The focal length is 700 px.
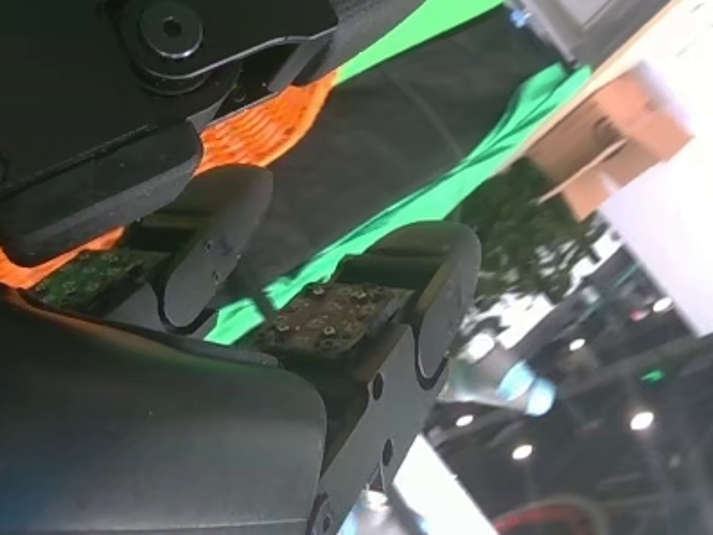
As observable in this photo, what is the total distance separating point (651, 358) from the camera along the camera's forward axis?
644.4 cm

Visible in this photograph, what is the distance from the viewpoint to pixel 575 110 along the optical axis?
2422mm

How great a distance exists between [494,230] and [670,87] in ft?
8.68

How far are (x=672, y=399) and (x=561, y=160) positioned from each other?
419.0 cm

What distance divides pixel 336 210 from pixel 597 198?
1.86m

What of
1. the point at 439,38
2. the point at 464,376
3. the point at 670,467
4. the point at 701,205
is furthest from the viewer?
the point at 670,467

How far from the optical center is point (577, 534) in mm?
5905

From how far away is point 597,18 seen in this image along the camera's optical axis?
2.24 m

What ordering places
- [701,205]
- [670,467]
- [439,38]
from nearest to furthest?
1. [439,38]
2. [701,205]
3. [670,467]

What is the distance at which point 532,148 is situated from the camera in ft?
8.62

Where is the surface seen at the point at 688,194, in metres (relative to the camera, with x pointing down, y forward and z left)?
(-0.277, 2.648, -1.253)

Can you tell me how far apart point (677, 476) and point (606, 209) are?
333.8 centimetres

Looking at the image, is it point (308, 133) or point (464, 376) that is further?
point (464, 376)

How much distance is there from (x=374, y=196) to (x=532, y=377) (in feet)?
1.80

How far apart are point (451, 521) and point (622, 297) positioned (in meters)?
4.94

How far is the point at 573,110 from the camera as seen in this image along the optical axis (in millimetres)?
2428

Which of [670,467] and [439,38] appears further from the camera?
[670,467]

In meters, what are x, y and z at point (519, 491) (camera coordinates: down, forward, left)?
(2.160, 6.951, -1.579)

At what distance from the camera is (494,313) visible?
5.27 metres

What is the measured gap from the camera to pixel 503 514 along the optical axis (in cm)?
687.1

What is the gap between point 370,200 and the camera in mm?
1092

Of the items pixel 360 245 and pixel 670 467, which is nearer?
pixel 360 245

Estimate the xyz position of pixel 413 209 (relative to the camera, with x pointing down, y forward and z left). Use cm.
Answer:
(-10.3, 122.5, -10.0)
